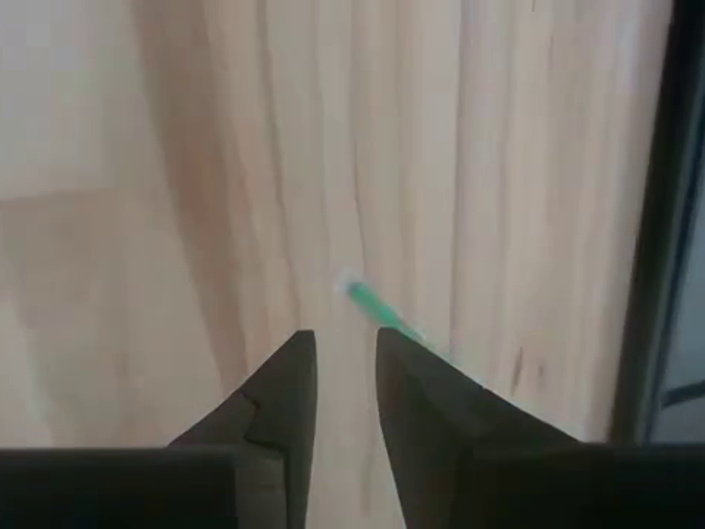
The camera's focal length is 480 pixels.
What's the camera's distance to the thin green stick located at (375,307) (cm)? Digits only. 25.0
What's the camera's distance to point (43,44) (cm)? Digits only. 16.3
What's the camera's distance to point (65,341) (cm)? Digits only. 19.3
